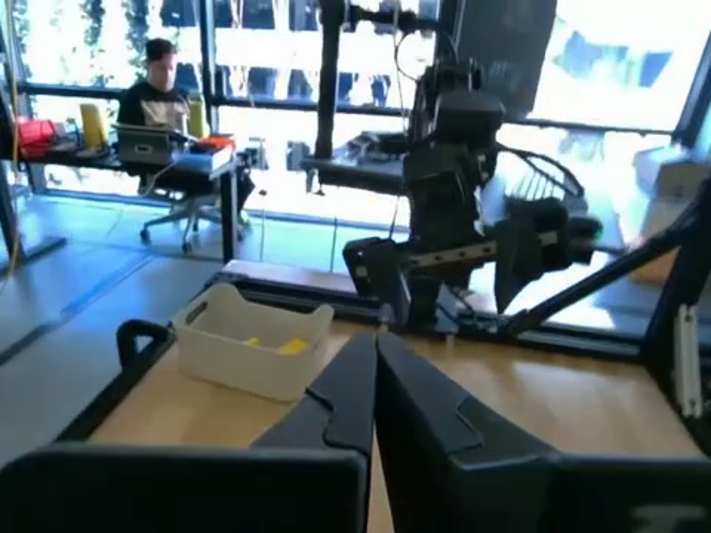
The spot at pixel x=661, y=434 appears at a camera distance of 25.4 inches.
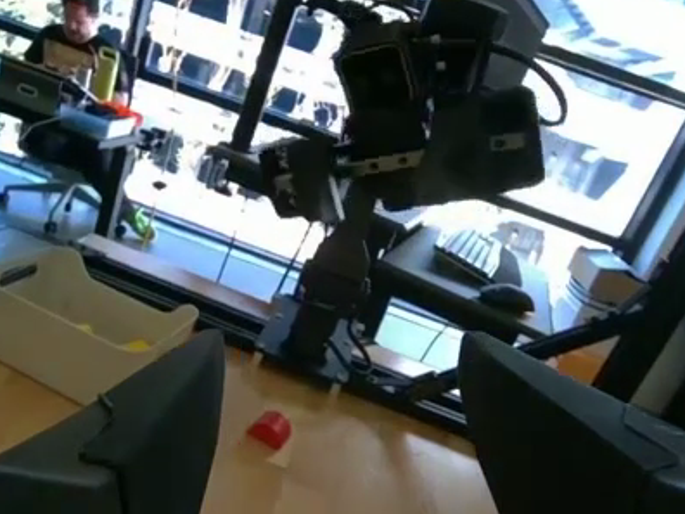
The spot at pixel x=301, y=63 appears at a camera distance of 127.0 inches.
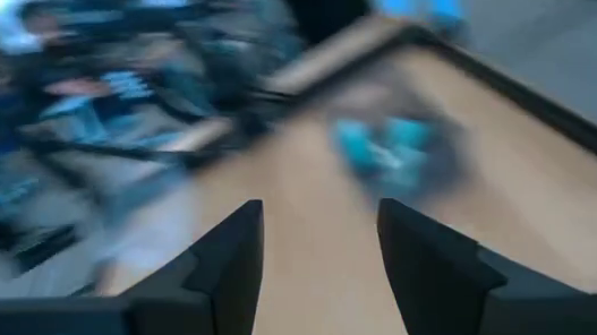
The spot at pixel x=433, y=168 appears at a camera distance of 17.5 inches.
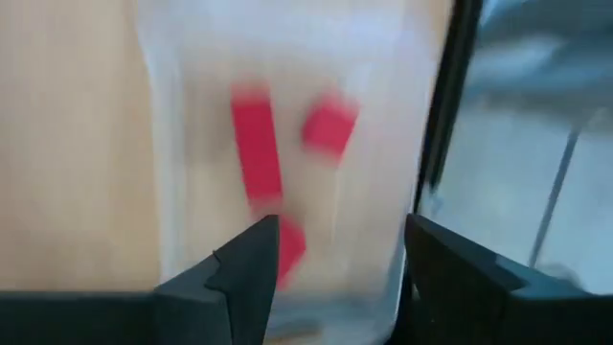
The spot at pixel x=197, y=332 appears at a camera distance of 1.9 inches.
